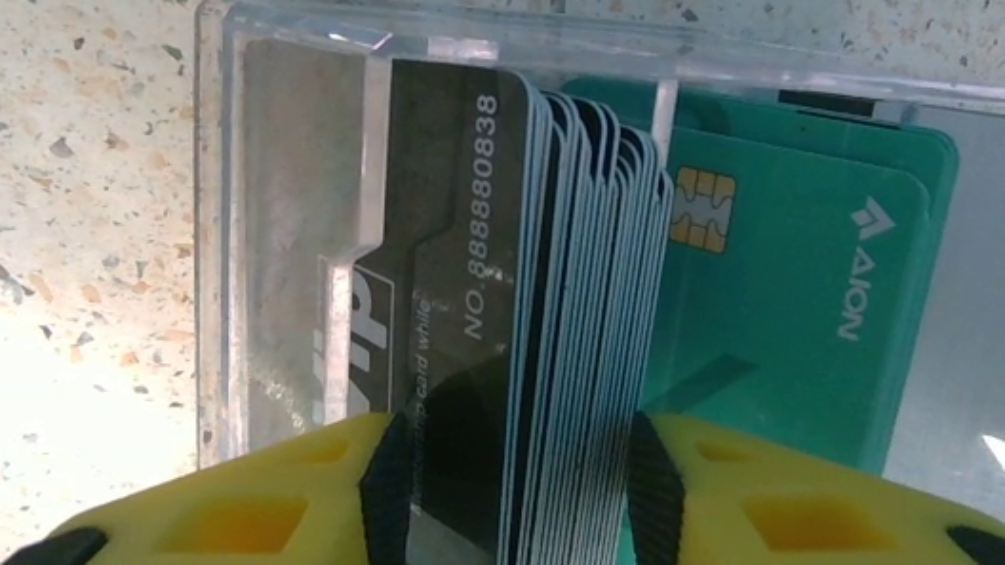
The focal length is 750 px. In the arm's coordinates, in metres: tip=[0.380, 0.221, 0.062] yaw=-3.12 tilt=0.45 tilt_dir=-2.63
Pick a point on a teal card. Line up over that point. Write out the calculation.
Teal card: at (792, 259)
Where the gripper would land: (520, 449)
Error right in the picture ~ 0.034 m
Error up in the picture ~ 0.022 m
Picture right, in the arm's axes = (cos(yaw), sin(yaw)) = (cos(-3.12), sin(-3.12)) = (-1.000, -0.022)
Picture up, in the arm's axes = (-sin(yaw), cos(yaw)) = (0.022, -1.000)
Move = error right * picture right + error up * picture up = 0.034 * (-1.000, -0.022) + 0.022 * (0.022, -1.000) = (-0.034, -0.023) m
Target = tip + move = (0.380, 0.221) + (-0.034, -0.023) = (0.346, 0.198) m
Distance to move = sqrt((-0.034)**2 + (-0.023)**2) = 0.041 m
Lined up before the move (within 0.02 m)? 0.041 >= 0.02, so no
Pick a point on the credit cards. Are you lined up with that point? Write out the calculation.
Credit cards: at (562, 320)
Where the gripper would land: (520, 449)
Error right in the picture ~ 0.001 m
Error up in the picture ~ 0.021 m
Picture right, in the arm's axes = (cos(yaw), sin(yaw)) = (cos(-3.12), sin(-3.12)) = (-1.000, -0.022)
Picture up, in the arm's axes = (-sin(yaw), cos(yaw)) = (0.022, -1.000)
Move = error right * picture right + error up * picture up = 0.001 * (-1.000, -0.022) + 0.021 * (0.022, -1.000) = (-0.001, -0.021) m
Target = tip + move = (0.380, 0.221) + (-0.001, -0.021) = (0.379, 0.200) m
Distance to move = sqrt((-0.001)**2 + (-0.021)**2) = 0.021 m
Lined up (within 0.02 m)? 0.021 >= 0.02, so no
